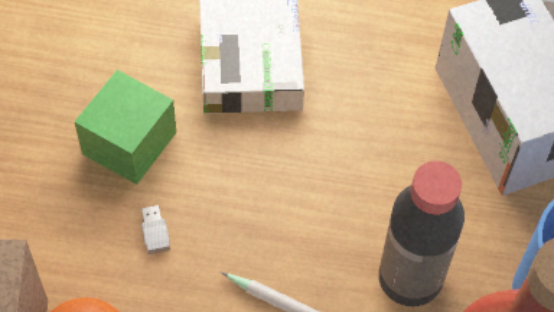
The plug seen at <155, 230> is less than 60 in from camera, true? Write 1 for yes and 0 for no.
1
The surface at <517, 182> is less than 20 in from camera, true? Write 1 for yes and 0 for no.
0
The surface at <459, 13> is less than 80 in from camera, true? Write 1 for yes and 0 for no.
1
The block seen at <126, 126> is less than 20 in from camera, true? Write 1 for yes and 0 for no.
0
